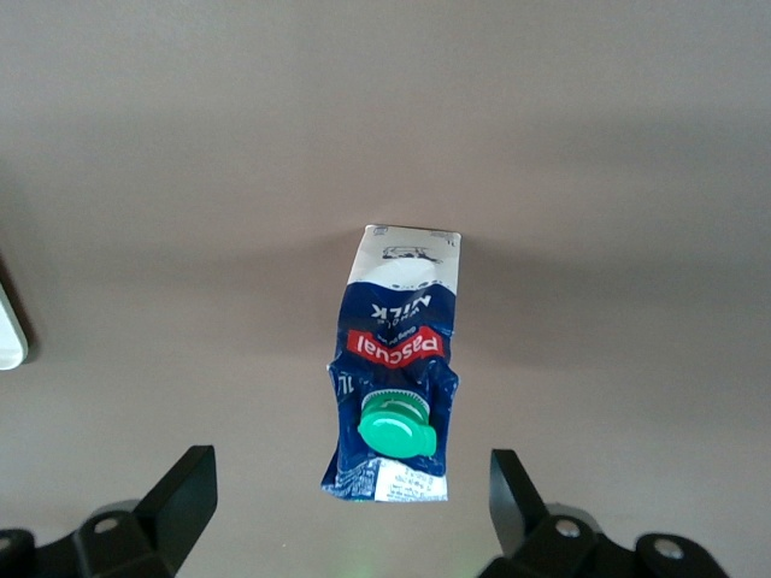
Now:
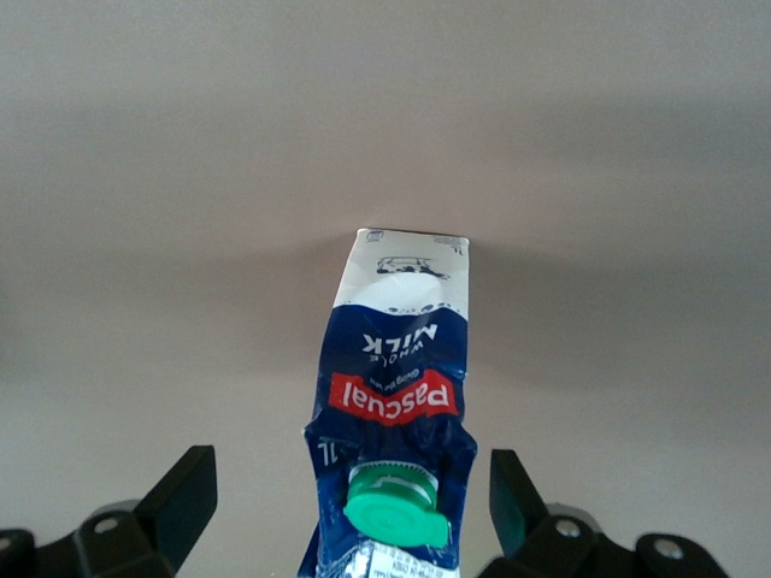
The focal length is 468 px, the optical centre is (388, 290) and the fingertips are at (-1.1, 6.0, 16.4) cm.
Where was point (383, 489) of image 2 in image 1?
[388, 408]
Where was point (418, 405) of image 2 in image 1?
[415, 351]
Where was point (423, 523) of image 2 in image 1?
[418, 435]
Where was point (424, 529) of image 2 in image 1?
[418, 440]
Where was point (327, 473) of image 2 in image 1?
[345, 402]
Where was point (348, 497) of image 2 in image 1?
[361, 418]
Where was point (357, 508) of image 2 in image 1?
[368, 426]
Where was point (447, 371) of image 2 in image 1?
[438, 329]
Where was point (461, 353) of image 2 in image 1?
[450, 317]
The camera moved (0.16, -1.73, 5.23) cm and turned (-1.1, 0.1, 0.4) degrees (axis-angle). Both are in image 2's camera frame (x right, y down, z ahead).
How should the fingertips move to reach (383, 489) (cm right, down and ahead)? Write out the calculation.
Same point in image 1: (388, 408)
Lens distortion: small
Without the rotation = (388, 408) rotated by (1.1, -0.1, -0.4) degrees = (388, 398)
Disparity in y = 398 − 489 = -91 px
Pixels from centre = 398 − 290 = 108 px
Depth = (focal length × move down − pixels from centre × move ahead) ÷ disparity = (468 × (-1.73) − 108 × 5.23) ÷ (-91) = (-809.64 − 564.84) ÷ (-91) = -1374.48 ÷ (-91) = 15.1 cm
Right of the camera = (x − centre x) × depth ÷ focal length = (383 − 388) × 15.1 ÷ 468 = -0.2 cm
Down from the camera = (y − centre y) × depth ÷ focal length = (489 − 290) × 15.1 ÷ 468 = 6.4 cm
From the fingertips = (right, down, depth) − fingertips = (-0.2, 6.4, 15.1) − (-1.1, 6.0, 16.4) = (0.9, 0.4, -1.3) cm
Would closing now pinch that exact spot? yes
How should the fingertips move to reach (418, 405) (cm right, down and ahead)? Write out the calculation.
Same point in image 1: (415, 351)
Lens distortion: small
Without the rotation = (415, 351) rotated by (1.1, -0.1, -0.4) degrees = (415, 342)
Disparity in y = 342 − 405 = -63 px
Pixels from centre = 342 − 290 = 52 px
Depth = (focal length × move down − pixels from centre × move ahead) ÷ disparity = (468 × (-1.73) − 52 × 5.23) ÷ (-63) = (-809.64 − 271.96) ÷ (-63) = -1081.6 ÷ (-63) = 17.2 cm
Right of the camera = (x − centre x) × depth ÷ focal length = (418 − 388) × 17.2 ÷ 468 = 1.1 cm
Down from the camera = (y − centre y) × depth ÷ focal length = (405 − 290) × 17.2 ÷ 468 = 4.2 cm
From the fingertips = (right, down, depth) − fingertips = (1.1, 4.2, 17.2) − (-1.1, 6.0, 16.4) = (2.2, -1.8, 0.8) cm
Would closing now pinch that exact spot? maybe
